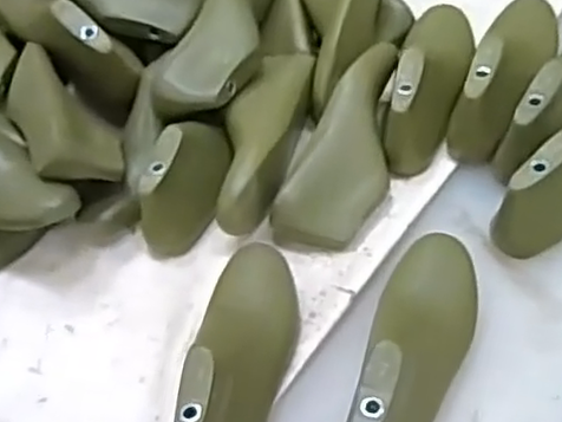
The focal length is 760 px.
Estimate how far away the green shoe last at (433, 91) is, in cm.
79.3
